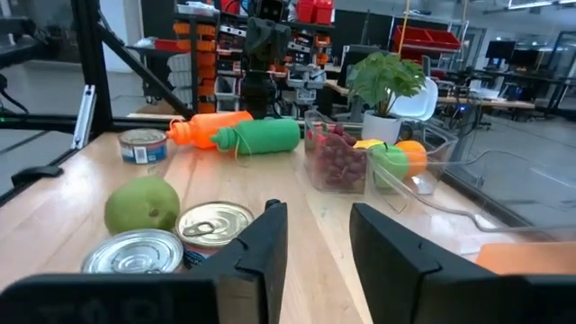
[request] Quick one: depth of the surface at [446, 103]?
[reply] 2635mm.
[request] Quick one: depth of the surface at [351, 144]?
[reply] 519mm.
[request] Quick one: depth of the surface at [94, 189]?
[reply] 450mm.
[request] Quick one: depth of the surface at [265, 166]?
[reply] 589mm.
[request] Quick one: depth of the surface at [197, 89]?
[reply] 2716mm.
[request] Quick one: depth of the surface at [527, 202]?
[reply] 446mm.
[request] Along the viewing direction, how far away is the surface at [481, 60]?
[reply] 4825mm.
